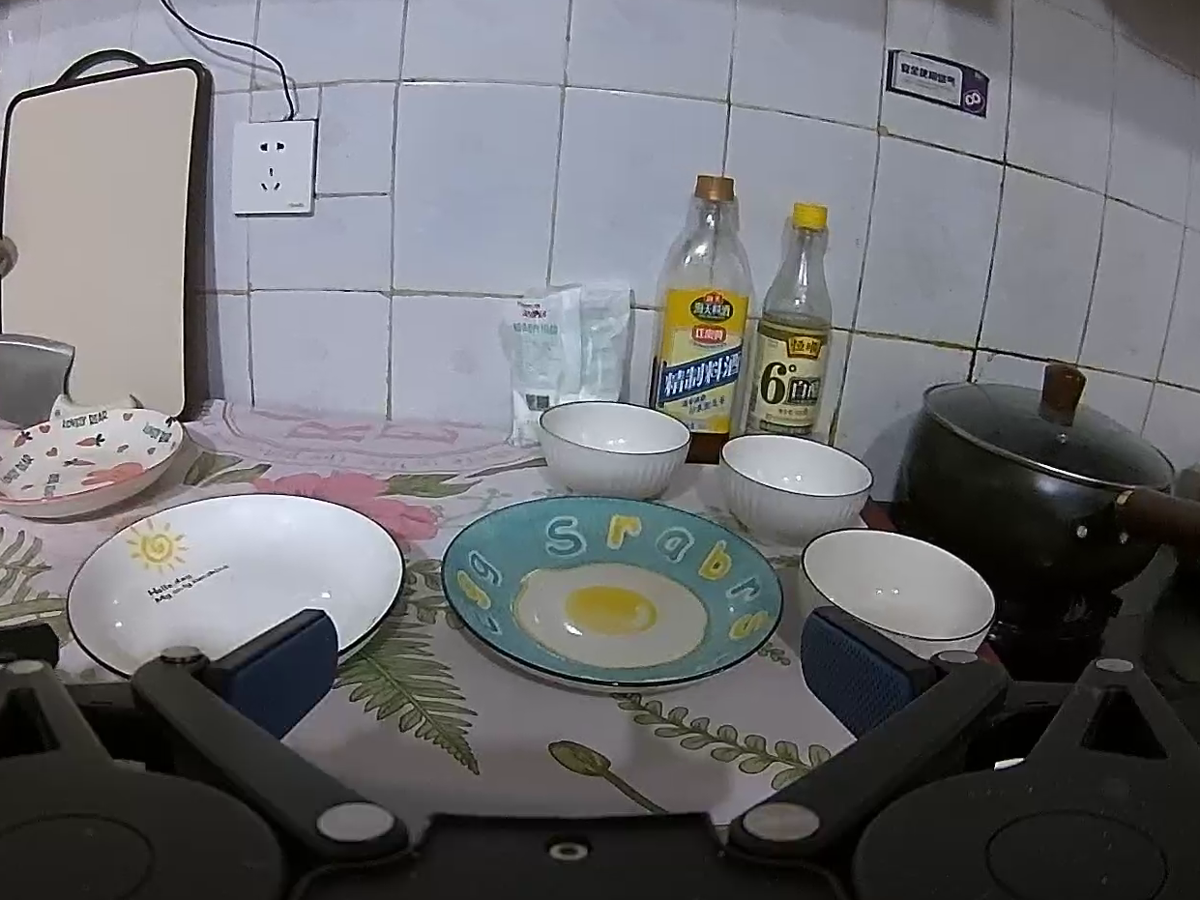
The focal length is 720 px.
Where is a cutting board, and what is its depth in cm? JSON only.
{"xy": [102, 155], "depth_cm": 56.2}
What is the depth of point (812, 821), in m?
0.056
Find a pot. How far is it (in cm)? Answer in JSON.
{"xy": [1048, 496], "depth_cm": 43.7}
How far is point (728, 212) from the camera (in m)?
0.600
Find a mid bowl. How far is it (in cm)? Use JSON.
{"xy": [591, 460], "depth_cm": 51.9}
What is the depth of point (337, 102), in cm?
58.6
